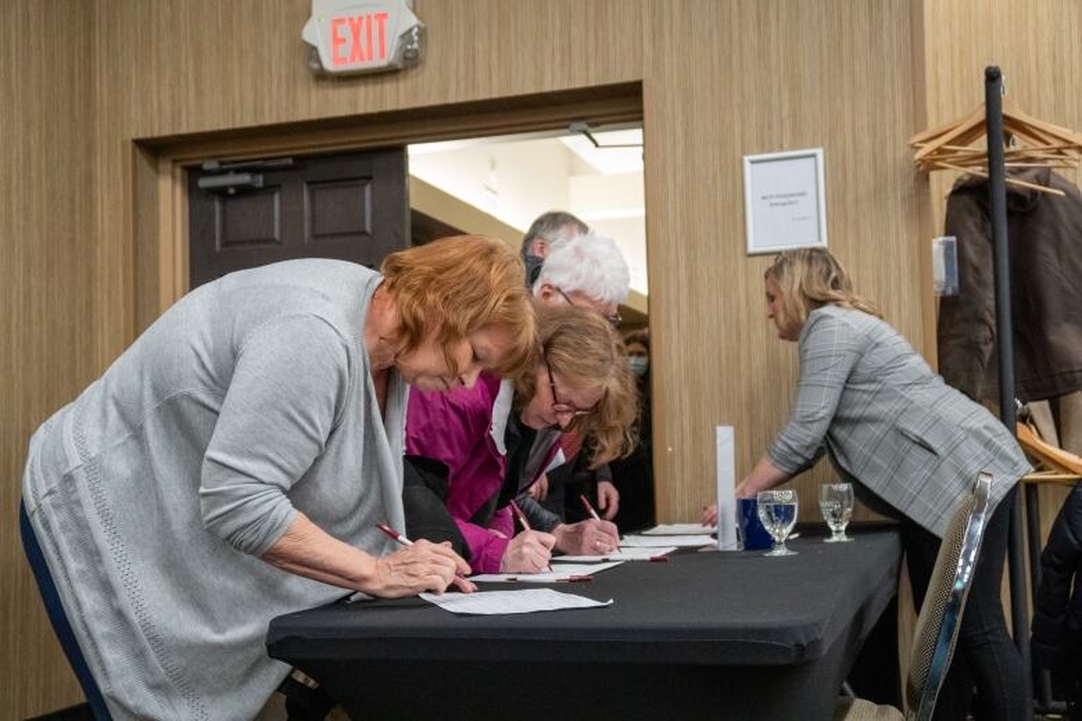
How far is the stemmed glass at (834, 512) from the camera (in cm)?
264.3
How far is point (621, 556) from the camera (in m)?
2.43
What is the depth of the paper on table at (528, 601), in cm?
154.5
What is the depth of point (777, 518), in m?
2.34
